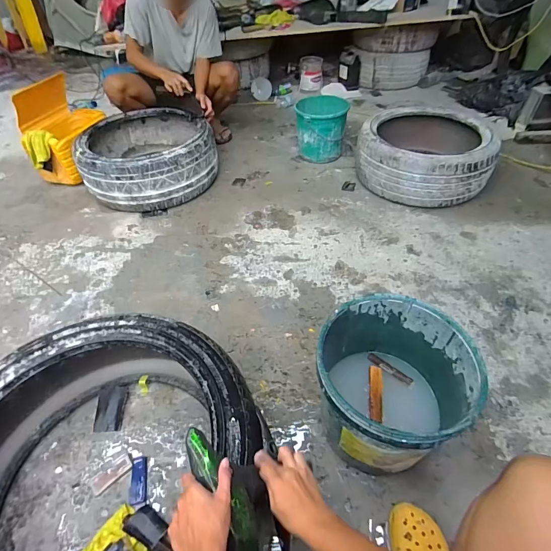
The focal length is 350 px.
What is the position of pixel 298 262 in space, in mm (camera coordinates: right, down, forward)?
(90, -49, 1339)

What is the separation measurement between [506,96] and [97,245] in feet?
8.401

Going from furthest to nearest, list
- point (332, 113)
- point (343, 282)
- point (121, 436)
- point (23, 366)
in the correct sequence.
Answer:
point (332, 113)
point (343, 282)
point (121, 436)
point (23, 366)

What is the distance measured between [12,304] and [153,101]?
4.174 ft

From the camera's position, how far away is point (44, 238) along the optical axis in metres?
1.530

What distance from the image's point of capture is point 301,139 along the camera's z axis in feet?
6.058

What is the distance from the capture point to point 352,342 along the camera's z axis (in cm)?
86.3

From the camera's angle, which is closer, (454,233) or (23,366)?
(23,366)

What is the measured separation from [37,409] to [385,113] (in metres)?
1.840

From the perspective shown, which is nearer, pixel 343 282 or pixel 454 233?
pixel 343 282

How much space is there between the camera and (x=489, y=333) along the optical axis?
1074 millimetres

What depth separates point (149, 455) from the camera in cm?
85.9

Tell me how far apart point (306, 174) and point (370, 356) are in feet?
3.837

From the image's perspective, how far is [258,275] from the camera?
1.299m

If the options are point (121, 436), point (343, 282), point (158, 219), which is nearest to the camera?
point (121, 436)

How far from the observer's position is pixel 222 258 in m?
1.372

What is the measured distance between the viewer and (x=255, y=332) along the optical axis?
1.111 m

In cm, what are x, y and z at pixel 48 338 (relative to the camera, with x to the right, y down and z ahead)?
(-53.7, 14.9, 82.1)

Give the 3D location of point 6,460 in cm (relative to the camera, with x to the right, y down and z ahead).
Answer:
(-65.3, 44.9, 84.5)

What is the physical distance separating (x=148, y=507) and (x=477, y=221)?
1.540m

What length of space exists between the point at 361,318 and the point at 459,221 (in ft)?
3.046

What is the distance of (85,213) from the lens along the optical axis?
5.423ft

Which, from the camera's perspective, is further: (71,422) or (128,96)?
(128,96)
